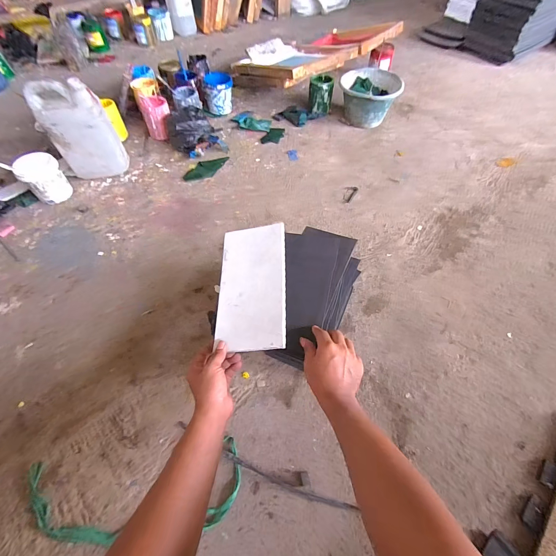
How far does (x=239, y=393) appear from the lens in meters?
0.70

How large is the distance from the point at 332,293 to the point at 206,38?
1.89 m

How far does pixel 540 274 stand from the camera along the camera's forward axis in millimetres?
847

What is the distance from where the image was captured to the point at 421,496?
11.97 inches

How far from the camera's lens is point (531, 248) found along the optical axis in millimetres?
894

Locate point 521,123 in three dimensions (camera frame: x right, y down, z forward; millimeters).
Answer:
(992, -629, 1213)

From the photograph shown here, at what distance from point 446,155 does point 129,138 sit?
126.6 centimetres

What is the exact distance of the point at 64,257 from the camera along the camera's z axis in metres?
0.90

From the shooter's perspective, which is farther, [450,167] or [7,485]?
[450,167]

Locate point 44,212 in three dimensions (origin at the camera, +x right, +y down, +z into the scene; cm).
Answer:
(-78.2, -22.0, 99.8)

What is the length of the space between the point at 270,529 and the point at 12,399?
0.64 m

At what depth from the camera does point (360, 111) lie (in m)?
1.21

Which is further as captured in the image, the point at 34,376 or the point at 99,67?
the point at 99,67

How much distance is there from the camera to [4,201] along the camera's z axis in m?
1.00

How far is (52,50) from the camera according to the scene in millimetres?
1537

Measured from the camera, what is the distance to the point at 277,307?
0.56 m

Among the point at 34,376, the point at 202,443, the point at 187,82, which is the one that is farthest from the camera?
the point at 187,82

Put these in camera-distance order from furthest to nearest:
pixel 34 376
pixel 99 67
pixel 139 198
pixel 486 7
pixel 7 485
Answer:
pixel 99 67, pixel 486 7, pixel 139 198, pixel 34 376, pixel 7 485

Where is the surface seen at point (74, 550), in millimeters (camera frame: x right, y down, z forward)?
(-372, 500, 545)

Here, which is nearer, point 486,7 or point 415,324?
point 415,324

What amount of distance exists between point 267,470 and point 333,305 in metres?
0.37

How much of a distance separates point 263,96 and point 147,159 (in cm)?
63.4

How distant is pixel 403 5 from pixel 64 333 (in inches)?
92.42
